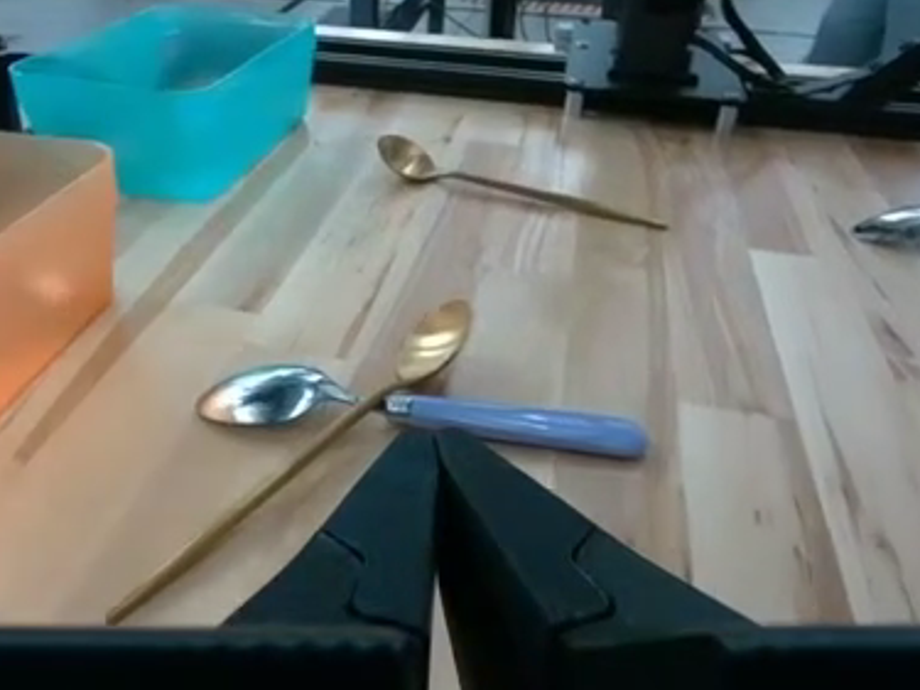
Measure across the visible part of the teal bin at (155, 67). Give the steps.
Real span ~ 18.7 cm
Opposite edges: (18, 103), (307, 103)
Span in pixels = 307 - 18 = 289 px
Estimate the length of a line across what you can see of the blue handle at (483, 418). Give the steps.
Real span ~ 9.3 cm
Opposite edges: (389, 405), (646, 441)
Span in pixels = sqrt((646 - 389)**2 + (441 - 405)**2) = 260 px
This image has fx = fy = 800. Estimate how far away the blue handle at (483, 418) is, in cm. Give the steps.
Depth = focal length * real span / span in pixels = 800 * 9.3 / 260 = 28.6 cm
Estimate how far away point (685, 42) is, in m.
0.56
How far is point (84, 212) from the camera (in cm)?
32.4
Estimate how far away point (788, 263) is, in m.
0.40
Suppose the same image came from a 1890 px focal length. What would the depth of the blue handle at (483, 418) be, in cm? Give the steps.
Depth = focal length * real span / span in pixels = 1890 * 9.3 / 260 = 67.6 cm
